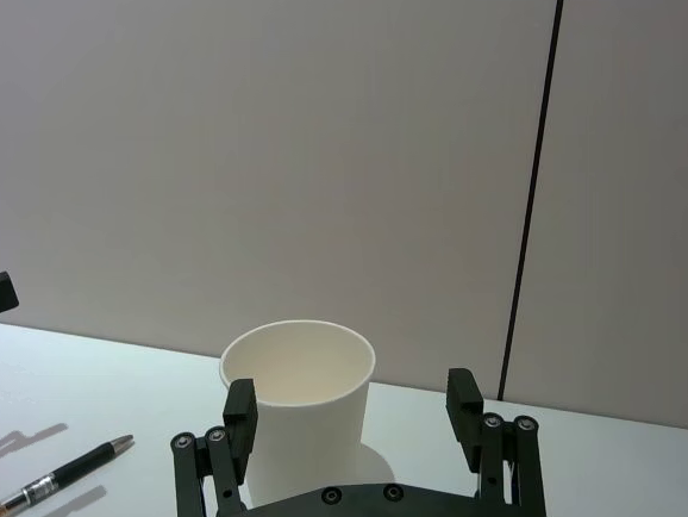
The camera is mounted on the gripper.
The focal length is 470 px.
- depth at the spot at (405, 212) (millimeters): 382
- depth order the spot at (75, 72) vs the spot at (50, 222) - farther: spot at (50, 222)
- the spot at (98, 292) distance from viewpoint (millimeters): 493
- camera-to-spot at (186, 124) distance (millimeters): 395
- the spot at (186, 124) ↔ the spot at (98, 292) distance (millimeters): 220
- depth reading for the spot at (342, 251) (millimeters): 410
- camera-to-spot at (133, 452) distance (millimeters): 367
